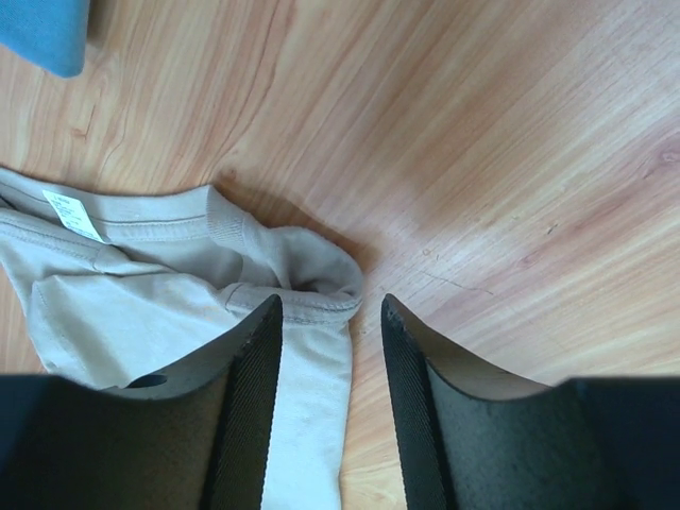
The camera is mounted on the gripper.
The remaining forward travel before the fingers are even with the white label at x=69, y=213 is 7.6 centimetres.
The sideways correction needed to align the end effector with the grey-blue shirt at x=213, y=361 is 2.5 centimetres to the left.
The arm's lateral step to align the jaws with the white label at x=69, y=213 is 14.1 centimetres to the left.
The grey-blue shirt at x=213, y=361 appears at a camera distance of 8.9 centimetres.
